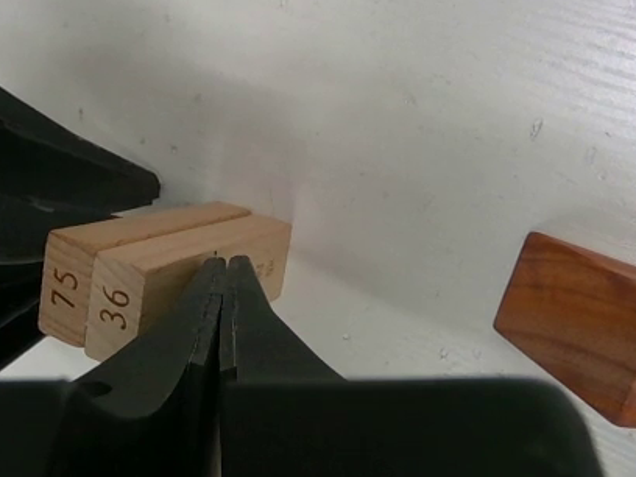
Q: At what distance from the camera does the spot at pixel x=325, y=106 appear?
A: Roughly 18.4 centimeters
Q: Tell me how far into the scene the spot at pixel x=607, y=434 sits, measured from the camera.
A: Roughly 17.0 centimeters
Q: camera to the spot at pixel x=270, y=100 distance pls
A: Roughly 19.0 centimeters
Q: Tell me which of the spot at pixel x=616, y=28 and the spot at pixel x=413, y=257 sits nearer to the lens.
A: The spot at pixel x=616, y=28
